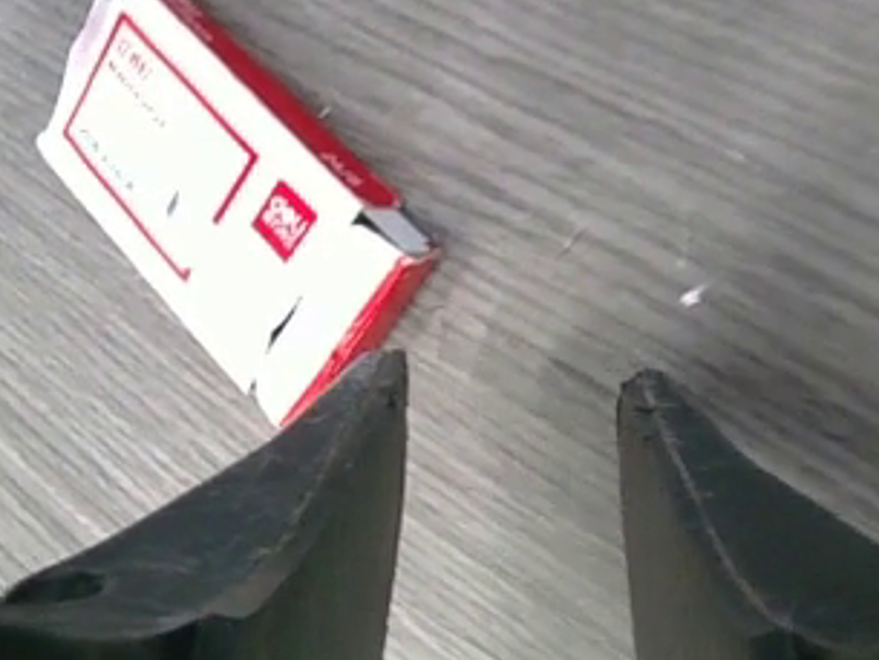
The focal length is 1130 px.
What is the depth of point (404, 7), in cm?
17.6
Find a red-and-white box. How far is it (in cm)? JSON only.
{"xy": [283, 255], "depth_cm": 17.6}
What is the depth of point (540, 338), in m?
0.165
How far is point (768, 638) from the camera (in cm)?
6.3
